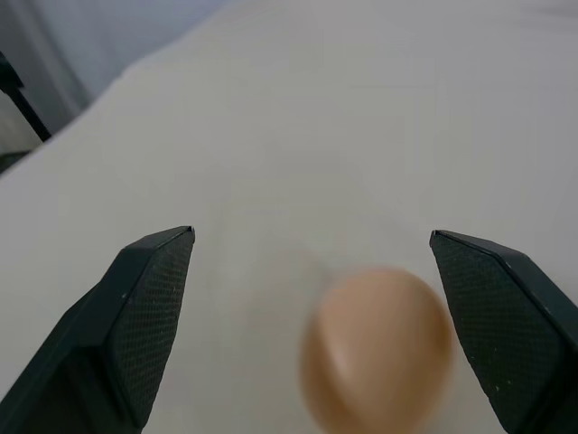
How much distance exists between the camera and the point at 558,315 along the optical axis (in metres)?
0.060

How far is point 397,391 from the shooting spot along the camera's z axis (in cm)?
8.7

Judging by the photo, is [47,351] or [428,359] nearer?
[47,351]

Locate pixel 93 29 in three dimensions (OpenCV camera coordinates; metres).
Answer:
(-0.464, -0.449, 0.835)

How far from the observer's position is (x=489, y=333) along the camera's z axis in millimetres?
74

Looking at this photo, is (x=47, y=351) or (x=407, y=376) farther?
(x=407, y=376)

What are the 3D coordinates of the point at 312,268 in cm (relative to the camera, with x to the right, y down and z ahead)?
(1.0, 2.1, 14.9)

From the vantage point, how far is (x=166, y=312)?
0.080 meters

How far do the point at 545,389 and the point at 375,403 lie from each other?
1.48 inches

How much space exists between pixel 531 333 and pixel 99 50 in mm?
1031

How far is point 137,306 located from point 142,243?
18 millimetres

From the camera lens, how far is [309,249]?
16.2 cm

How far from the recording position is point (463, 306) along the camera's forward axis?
85 millimetres

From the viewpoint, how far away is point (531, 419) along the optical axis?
0.206 ft

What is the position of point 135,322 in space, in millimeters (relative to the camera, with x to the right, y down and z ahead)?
(-28, 19, 64)

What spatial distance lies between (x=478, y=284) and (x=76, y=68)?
3.465 feet

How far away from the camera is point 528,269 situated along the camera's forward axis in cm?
7.1

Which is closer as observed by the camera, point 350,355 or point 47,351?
point 47,351

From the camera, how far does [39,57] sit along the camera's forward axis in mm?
868
